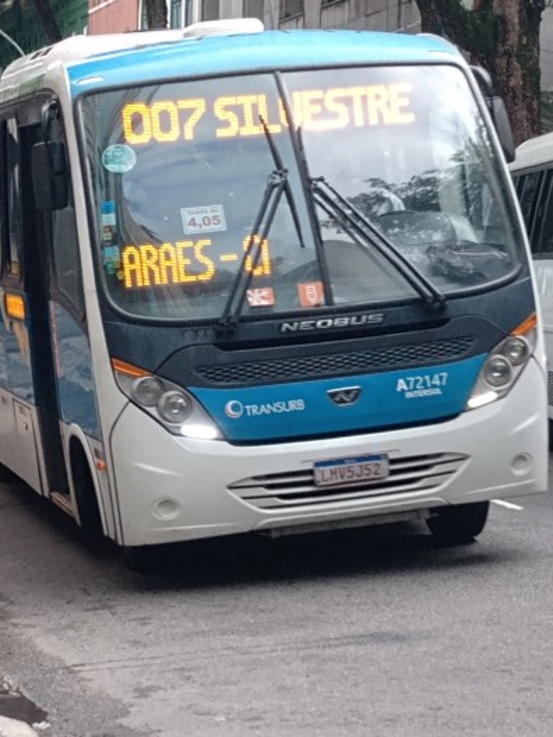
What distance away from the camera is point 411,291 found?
1054 centimetres

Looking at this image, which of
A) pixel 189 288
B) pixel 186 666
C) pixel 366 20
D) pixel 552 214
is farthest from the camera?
pixel 366 20

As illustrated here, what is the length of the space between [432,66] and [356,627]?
10.9 ft

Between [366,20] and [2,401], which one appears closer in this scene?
[2,401]

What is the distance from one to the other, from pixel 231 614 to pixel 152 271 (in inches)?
70.2

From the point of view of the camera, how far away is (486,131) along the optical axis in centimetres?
1105

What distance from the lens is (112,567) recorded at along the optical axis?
11616mm

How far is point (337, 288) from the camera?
10.5m

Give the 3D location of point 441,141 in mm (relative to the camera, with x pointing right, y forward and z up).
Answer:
(861, 10911, 1181)

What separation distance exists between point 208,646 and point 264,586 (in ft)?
5.24

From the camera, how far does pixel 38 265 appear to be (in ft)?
40.2

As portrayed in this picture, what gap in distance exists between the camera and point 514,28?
24710 mm

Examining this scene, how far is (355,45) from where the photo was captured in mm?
11133

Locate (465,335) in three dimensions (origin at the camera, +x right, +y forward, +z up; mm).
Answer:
(958, 10599, 166)

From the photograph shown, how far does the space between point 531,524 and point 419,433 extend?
2387 mm

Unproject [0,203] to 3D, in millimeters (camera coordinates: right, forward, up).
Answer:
(-1745, 13317, 1047)

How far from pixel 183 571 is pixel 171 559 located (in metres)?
0.20

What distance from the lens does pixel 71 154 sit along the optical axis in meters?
10.7

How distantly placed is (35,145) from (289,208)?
1483 mm

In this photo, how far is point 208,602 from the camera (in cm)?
1028

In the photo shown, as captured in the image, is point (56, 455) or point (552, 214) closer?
point (56, 455)

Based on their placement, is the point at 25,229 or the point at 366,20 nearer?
the point at 25,229

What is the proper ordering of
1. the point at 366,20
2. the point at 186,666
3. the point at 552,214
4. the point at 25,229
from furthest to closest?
the point at 366,20 → the point at 552,214 → the point at 25,229 → the point at 186,666
